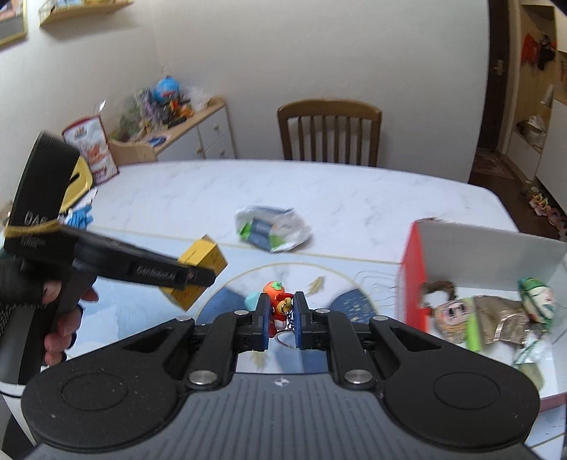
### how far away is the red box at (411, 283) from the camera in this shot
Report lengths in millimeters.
Approximately 254 mm.

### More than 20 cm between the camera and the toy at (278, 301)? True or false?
False.

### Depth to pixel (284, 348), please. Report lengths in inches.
Depth: 11.7 in.

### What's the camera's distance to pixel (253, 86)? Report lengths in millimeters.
Maybe 1125 mm.

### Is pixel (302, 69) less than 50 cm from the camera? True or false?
False.

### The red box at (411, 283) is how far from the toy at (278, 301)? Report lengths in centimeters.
Looks like 18.7 cm.

